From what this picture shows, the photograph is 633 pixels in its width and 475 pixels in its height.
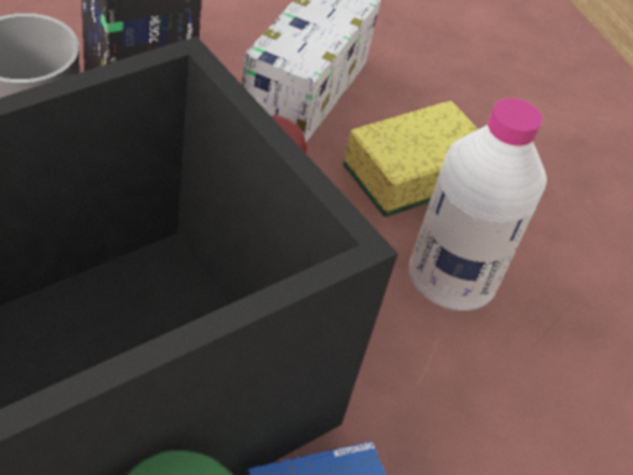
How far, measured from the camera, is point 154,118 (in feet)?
1.925

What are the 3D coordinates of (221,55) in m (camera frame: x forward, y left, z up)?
(0.839, 0.086, 0.165)

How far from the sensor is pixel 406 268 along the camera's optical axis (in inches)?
27.77

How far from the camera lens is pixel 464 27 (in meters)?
0.919

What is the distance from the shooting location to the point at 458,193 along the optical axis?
61.4 centimetres

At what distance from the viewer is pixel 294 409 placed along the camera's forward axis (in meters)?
0.547

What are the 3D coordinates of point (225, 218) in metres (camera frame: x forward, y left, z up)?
(0.609, 0.059, 0.012)

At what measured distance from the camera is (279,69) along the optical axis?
728 millimetres

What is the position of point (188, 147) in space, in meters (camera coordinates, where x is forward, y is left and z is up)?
(0.616, 0.084, 0.059)

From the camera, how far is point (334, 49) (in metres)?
0.751

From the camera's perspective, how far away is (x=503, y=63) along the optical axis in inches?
34.96

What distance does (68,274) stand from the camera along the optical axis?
0.644 metres

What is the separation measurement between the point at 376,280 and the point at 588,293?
0.921 feet
